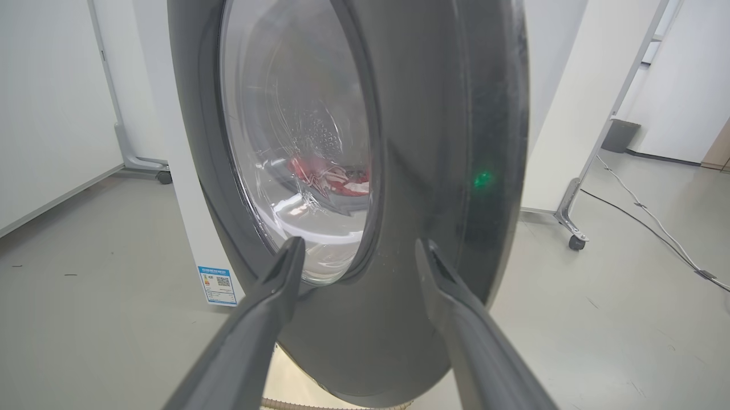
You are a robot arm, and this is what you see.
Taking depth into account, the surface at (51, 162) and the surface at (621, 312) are 169 centimeters apart.
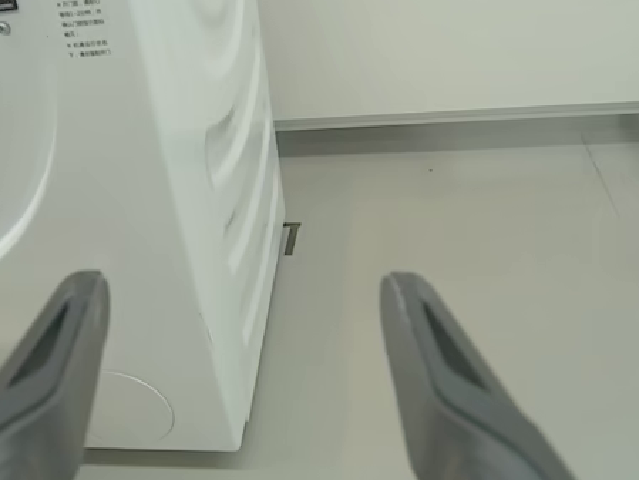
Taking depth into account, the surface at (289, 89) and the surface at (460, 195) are 29 centimeters apart.
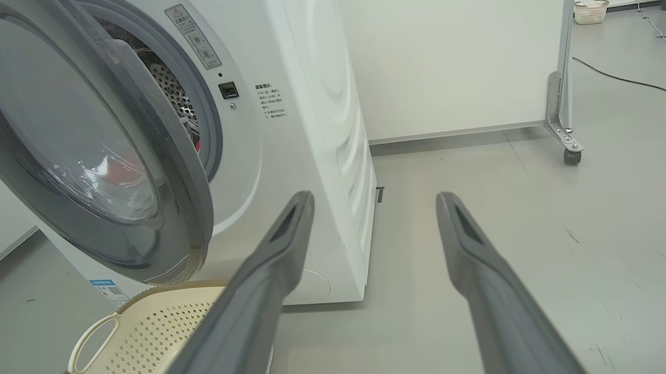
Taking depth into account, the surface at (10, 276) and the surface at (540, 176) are 163 centimeters apart.
